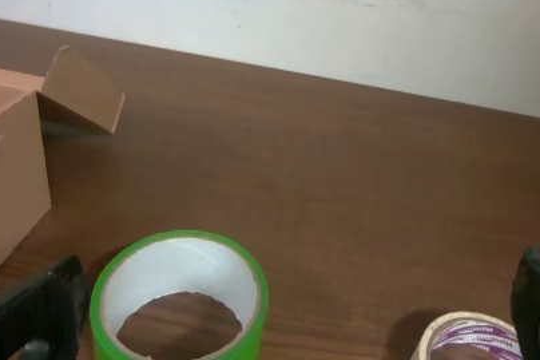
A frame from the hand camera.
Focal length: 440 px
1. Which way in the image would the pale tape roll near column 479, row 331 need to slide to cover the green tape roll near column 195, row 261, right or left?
Left.
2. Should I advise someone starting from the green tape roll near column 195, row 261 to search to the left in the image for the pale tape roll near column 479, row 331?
No.
